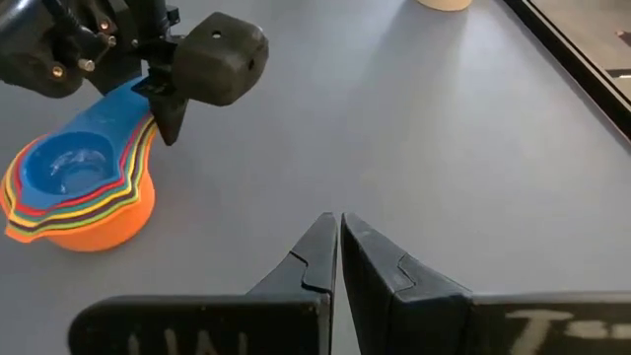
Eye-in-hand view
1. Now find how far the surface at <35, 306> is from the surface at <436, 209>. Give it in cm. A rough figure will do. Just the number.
31
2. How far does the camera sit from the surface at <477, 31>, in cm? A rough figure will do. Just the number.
45
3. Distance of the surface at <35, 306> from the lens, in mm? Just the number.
218
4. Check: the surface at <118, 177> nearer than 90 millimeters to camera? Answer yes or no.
No.
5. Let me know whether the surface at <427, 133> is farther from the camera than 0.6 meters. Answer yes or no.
No.
